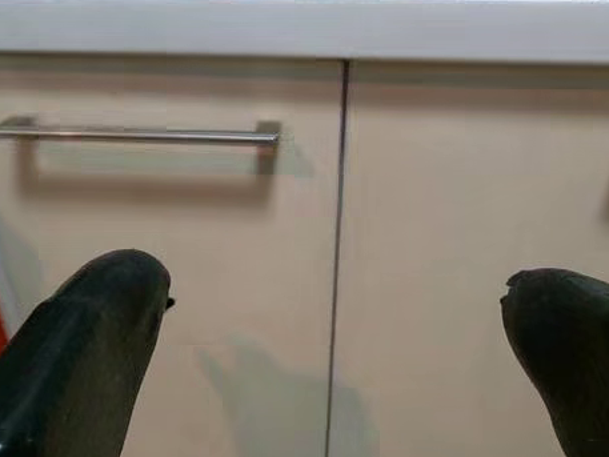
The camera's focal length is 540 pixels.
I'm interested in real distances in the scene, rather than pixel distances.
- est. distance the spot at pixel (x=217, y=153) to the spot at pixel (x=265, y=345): 16.9 cm
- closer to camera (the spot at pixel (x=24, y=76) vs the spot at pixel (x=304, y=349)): the spot at pixel (x=24, y=76)
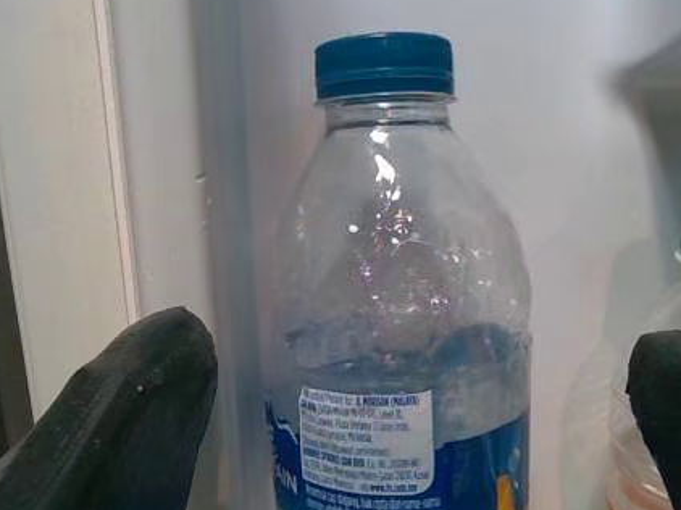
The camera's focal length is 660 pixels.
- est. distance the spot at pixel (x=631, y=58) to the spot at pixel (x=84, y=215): 13.8 cm
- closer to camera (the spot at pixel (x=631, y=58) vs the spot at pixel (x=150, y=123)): the spot at pixel (x=150, y=123)
